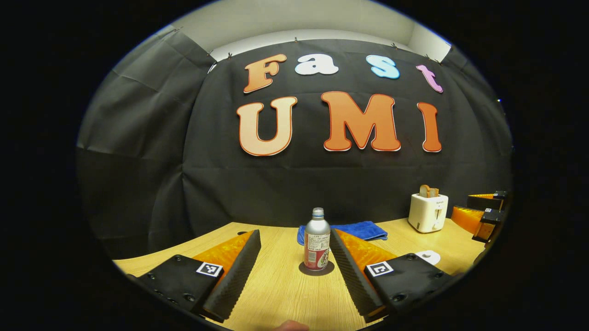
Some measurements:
Roughly how much farther back than pixel (322, 249) is pixel (204, 221)?
~41.6cm
Tell me whether pixel (388, 234) is closer to the camera than pixel (253, 81).
yes
Pixel (233, 211) — depth?
~68.9cm
